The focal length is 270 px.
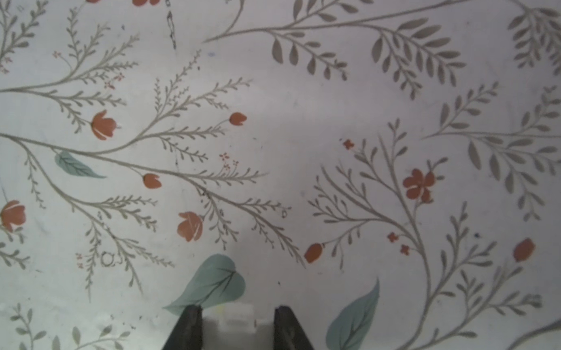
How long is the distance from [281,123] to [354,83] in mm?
35

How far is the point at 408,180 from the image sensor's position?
0.406 ft

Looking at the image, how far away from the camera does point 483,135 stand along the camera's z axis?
0.128m

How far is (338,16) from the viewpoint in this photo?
0.122 m

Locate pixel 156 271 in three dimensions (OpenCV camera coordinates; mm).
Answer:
(-53, 38, 109)

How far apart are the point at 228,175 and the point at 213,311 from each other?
0.176 feet

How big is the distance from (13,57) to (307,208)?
14.4 cm

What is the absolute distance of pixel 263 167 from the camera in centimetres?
11.6

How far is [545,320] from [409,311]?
0.176 feet

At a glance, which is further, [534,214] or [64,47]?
[534,214]

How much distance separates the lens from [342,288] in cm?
11.9

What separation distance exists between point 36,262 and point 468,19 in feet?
0.689

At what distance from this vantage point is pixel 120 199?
0.107 meters

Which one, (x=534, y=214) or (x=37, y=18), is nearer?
(x=37, y=18)

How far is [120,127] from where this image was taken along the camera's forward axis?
108 mm

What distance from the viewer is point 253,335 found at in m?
0.093

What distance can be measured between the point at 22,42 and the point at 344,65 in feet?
0.471

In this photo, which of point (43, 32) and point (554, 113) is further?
point (554, 113)

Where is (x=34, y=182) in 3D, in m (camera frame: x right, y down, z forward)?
(-0.107, 0.003, 0.103)

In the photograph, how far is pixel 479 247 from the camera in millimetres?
127

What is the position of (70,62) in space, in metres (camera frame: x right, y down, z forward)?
(-0.093, -0.047, 0.106)
